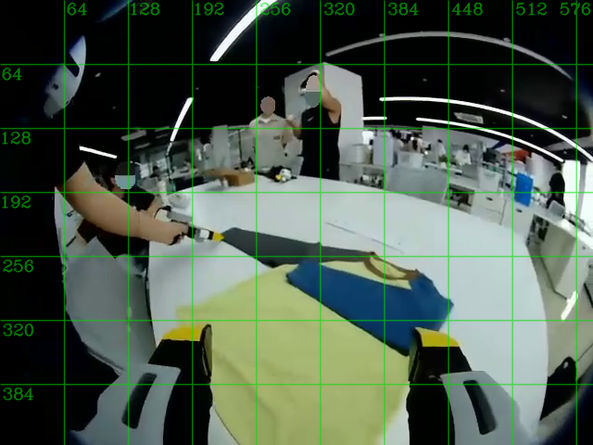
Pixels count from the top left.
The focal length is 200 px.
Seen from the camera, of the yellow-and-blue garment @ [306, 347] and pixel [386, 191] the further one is pixel [386, 191].
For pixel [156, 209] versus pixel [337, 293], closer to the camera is pixel [337, 293].
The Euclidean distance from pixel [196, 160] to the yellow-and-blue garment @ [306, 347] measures 570.1 cm.
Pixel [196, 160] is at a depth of 451.4 cm.
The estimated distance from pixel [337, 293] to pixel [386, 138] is 254.3 cm.
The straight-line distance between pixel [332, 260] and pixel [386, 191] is 79.2 cm.
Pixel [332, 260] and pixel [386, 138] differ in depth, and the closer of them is pixel [332, 260].
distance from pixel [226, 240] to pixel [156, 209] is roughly 90.3 cm
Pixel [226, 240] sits 57.2 cm from the camera.
